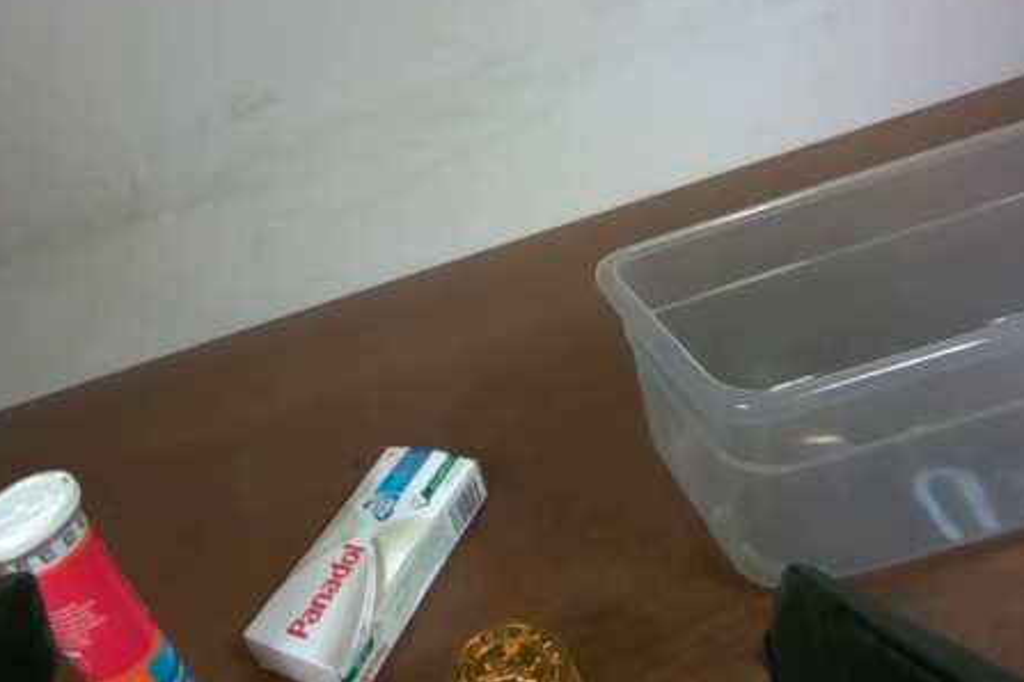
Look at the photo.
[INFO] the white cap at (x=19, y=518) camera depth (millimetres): 202
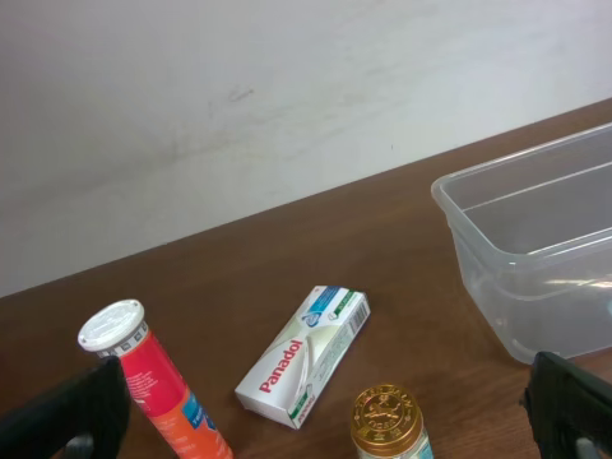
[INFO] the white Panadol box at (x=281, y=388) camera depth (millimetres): 288
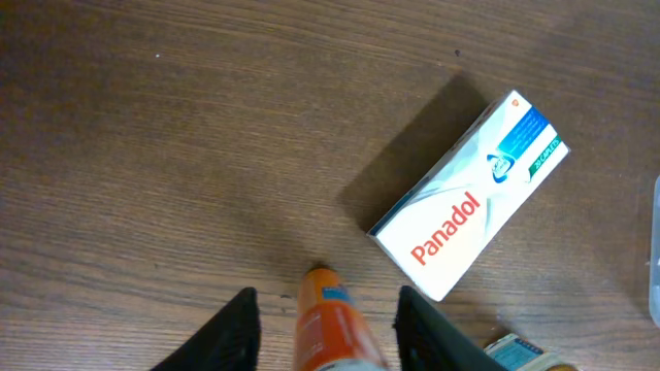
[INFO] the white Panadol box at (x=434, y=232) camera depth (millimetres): 180
